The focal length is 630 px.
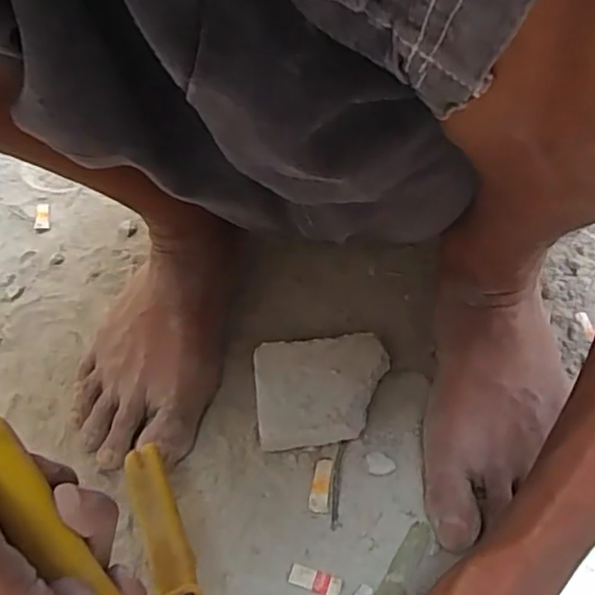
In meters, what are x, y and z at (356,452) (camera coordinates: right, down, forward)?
(0.039, 0.101, 0.402)

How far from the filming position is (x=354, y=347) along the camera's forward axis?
429 mm

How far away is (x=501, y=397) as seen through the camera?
377 mm

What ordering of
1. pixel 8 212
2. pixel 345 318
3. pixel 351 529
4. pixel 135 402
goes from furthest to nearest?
pixel 8 212 → pixel 345 318 → pixel 135 402 → pixel 351 529

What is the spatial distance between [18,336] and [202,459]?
18.7cm

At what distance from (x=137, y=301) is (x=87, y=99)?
0.238 meters

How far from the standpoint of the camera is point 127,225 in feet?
1.811

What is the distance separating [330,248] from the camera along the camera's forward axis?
0.511 metres

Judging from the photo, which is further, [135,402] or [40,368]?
[40,368]

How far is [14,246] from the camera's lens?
0.555 meters

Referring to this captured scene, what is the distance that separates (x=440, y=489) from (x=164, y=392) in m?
0.189

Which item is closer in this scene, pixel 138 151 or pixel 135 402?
pixel 138 151

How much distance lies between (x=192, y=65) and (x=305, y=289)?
31.2 cm

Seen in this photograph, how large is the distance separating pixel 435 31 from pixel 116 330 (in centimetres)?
34.9

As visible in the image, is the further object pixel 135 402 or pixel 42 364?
pixel 42 364

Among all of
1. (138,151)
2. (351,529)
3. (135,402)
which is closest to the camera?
(138,151)

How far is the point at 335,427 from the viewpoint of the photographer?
0.395 m

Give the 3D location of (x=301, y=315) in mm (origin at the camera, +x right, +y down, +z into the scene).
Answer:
(3, 15, 471)

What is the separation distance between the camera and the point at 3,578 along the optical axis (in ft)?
0.563

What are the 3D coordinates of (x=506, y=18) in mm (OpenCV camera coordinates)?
(43, -57, 135)

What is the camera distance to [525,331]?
0.394 m

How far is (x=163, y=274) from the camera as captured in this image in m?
0.437

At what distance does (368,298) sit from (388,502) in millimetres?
160
